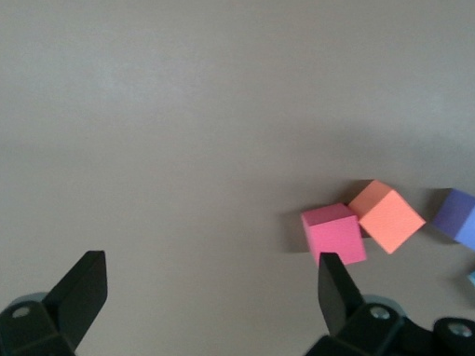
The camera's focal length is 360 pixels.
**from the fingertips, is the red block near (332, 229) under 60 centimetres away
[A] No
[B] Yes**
[B] Yes

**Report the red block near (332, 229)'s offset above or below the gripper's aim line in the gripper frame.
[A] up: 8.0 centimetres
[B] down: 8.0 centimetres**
[B] down: 8.0 centimetres

